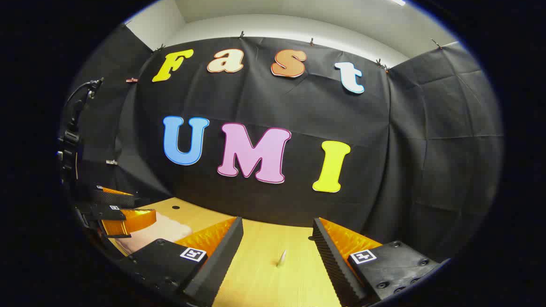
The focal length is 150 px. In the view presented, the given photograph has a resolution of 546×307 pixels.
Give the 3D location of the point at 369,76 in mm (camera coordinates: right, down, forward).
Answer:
(639, -584, 722)

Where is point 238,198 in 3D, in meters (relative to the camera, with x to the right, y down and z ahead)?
(-0.195, 0.285, 0.790)

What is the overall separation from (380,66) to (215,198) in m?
1.581

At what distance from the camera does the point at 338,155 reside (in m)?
0.718

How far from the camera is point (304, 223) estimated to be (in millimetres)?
772

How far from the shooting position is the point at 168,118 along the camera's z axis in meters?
0.734

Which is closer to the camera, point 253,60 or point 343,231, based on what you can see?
point 343,231

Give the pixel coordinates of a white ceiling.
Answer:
(278,7)

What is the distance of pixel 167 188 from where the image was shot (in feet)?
2.846

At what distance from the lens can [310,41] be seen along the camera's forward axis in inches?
29.95

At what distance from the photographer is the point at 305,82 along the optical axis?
28.36 inches

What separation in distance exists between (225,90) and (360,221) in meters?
1.179

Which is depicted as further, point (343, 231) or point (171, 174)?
point (171, 174)

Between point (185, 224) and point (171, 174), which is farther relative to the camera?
point (171, 174)

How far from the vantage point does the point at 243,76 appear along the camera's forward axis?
2.350 ft

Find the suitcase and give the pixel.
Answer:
[153,235]

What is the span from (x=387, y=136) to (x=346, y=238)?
0.889 meters

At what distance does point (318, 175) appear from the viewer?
2.400ft

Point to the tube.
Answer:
(281, 257)

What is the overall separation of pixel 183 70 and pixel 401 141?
57.15 inches
